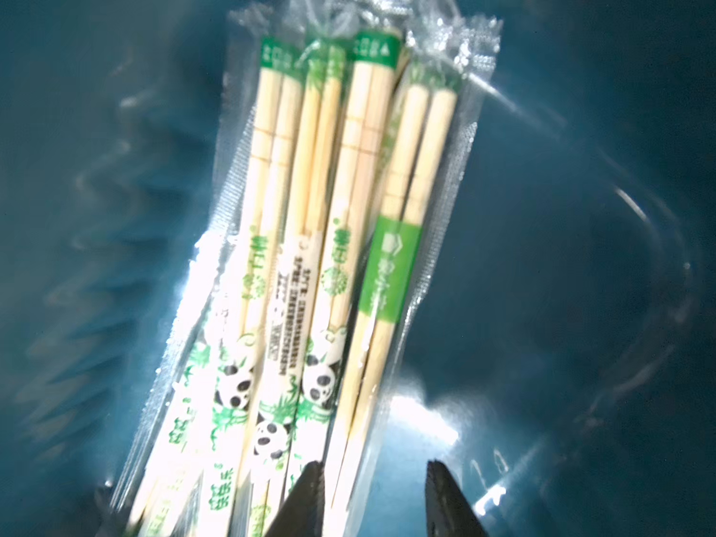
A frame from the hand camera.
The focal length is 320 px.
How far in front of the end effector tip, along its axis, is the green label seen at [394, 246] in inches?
0.8 inches
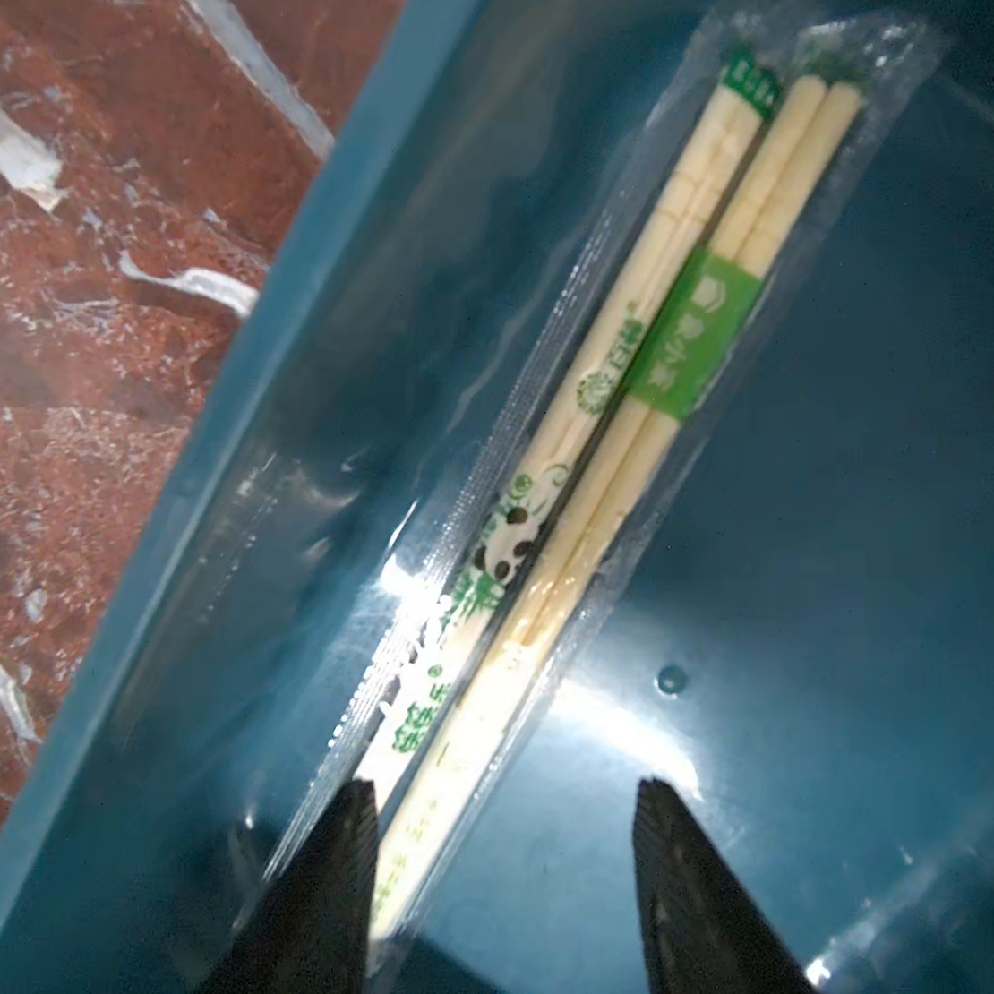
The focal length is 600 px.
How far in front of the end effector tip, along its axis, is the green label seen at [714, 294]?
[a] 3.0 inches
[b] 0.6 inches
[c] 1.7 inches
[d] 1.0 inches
[c] 1.7 inches
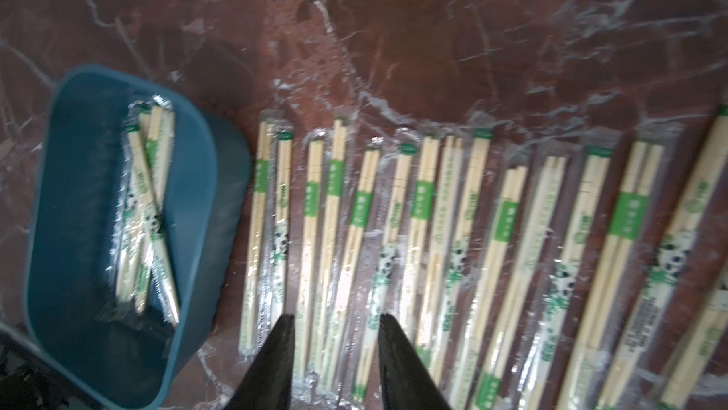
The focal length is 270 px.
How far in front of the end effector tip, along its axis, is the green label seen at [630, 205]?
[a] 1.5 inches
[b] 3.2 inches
[b] 3.2 inches
